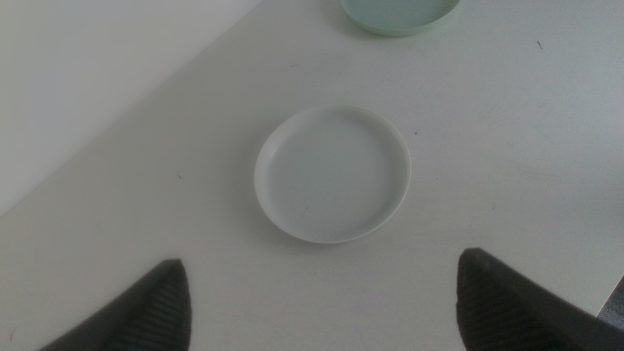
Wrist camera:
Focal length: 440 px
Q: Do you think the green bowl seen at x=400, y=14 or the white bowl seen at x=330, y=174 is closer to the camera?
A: white bowl
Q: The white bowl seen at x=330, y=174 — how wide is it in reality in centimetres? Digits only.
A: 19.0
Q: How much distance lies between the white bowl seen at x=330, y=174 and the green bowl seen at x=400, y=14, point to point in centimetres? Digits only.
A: 30.0
